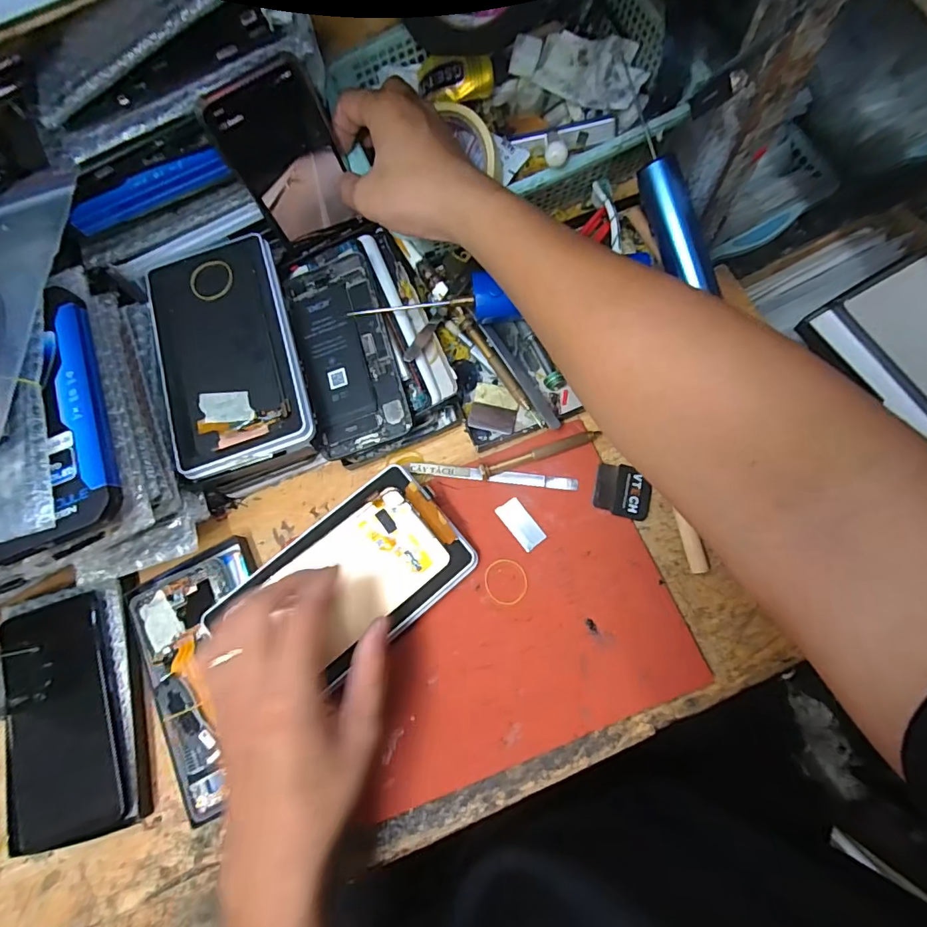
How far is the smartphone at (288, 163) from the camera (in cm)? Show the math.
Edges: (244, 75), (325, 234)
Physical span across the line of sight ≈ 13.1 cm
Span in the image = sqrt((325 - 244)^2 + (234 - 75)^2) = 178 px
Focal length ≈ 490 px
Distance = focal length * physical span / span in the image = 490 * 13.1 / 178 = 36.1 cm
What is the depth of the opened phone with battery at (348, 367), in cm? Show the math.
Edges: (315, 264), (367, 451)
Physical span across the line of sight ≈ 15.4 cm
Span in the image = sqrt((367 - 315)^2 + (451 - 264)^2) = 194 px
Distance = focal length * physical span / span in the image = 490 * 15.4 / 194 = 38.9 cm
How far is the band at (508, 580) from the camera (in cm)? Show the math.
Edges: (505, 559), (505, 607)
Physical span across the line of sight ≈ 3.5 cm
Span in the image = 607 - 559 = 48 px
Distance = focal length * physical span / span in the image = 490 * 3.5 / 48 = 35.7 cm
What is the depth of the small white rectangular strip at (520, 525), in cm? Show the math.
Edges: (504, 503), (537, 546)
Physical span across the line of sight ≈ 4.1 cm
Span in the image = sqrt((537 - 504)^2 + (546 - 503)^2) = 54 px
Distance = focal length * physical span / span in the image = 490 * 4.1 / 54 = 37.2 cm
